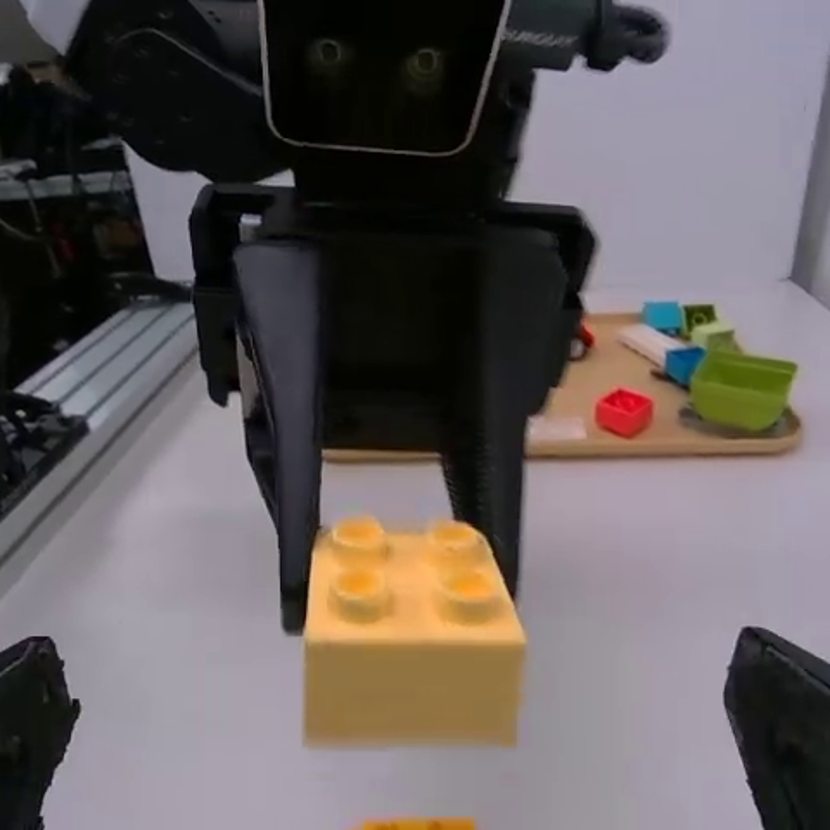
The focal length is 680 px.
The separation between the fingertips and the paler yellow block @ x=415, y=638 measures 0.005 m.
